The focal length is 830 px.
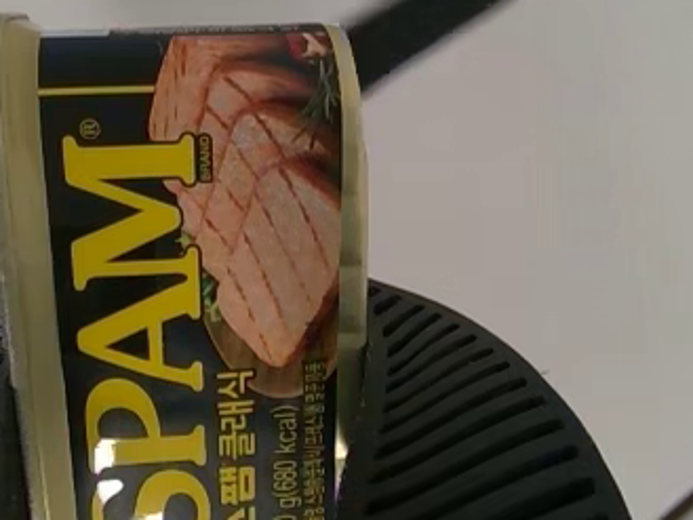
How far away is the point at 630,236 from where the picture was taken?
1.285 feet

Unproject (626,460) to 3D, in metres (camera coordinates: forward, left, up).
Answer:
(0.432, -0.142, -0.102)

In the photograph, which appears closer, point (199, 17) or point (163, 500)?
point (163, 500)

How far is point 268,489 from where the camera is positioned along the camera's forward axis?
106mm

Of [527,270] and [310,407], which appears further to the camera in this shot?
[527,270]

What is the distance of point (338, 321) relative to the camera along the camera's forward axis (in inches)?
4.13

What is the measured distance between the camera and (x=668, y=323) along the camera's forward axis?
0.421m

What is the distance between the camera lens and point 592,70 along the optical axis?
35.5cm

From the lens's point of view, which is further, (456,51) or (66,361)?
(456,51)

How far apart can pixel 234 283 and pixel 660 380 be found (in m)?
0.374

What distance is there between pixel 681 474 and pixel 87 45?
17.48 inches

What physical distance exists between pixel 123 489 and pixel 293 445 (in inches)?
0.88

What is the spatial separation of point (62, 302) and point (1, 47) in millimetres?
30

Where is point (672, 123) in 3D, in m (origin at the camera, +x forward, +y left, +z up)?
(0.386, -0.143, 0.060)

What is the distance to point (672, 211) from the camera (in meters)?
0.401

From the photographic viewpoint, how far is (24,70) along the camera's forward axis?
9.2 cm

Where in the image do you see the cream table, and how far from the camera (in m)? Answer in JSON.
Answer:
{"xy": [508, 144], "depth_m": 0.342}

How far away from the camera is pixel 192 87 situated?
0.097 meters
